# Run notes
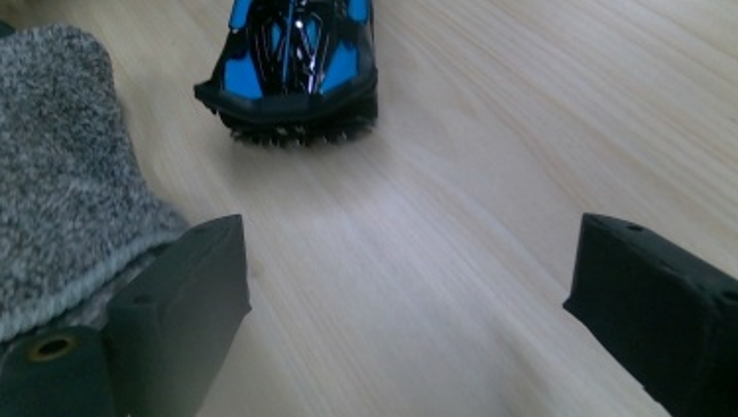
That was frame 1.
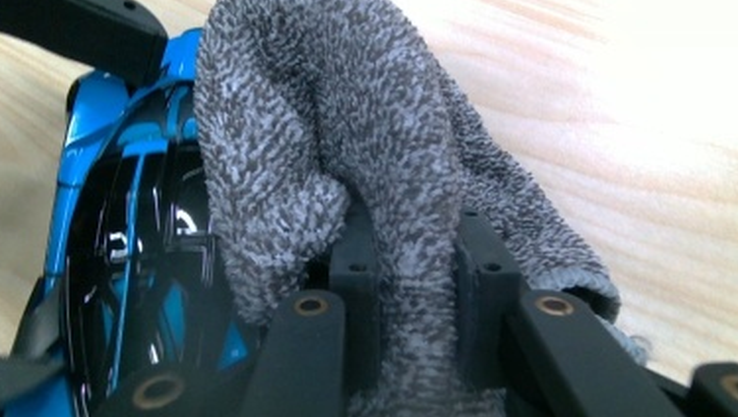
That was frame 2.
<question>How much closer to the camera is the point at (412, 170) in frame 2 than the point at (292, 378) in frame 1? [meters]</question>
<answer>0.062 m</answer>
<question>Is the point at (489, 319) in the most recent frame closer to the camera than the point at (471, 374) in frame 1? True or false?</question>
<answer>True</answer>
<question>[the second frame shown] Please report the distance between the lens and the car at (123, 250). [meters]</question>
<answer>0.094 m</answer>
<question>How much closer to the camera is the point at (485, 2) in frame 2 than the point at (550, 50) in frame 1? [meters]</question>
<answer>0.033 m</answer>
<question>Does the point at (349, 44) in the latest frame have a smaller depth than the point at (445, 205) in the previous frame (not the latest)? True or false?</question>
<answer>True</answer>
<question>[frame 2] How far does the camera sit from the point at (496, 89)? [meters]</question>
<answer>0.148 m</answer>
